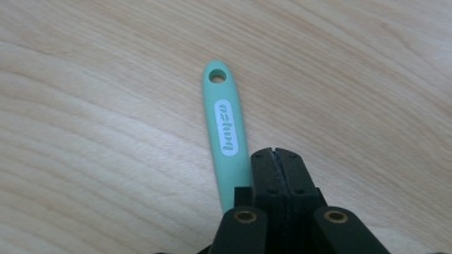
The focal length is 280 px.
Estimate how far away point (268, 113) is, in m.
0.12
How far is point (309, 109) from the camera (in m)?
0.12
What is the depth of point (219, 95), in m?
0.12
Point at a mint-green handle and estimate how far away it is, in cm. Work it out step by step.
Location: (220, 94)
Opposite edges: (209, 137), (244, 131)
Span in the image = √((244 - 209)² + (137 - 131)²) = 36 px
Real span ≈ 1.5 cm
Depth = focal length × real span / span in the image = 280 × 1.5 / 36 = 11.7 cm
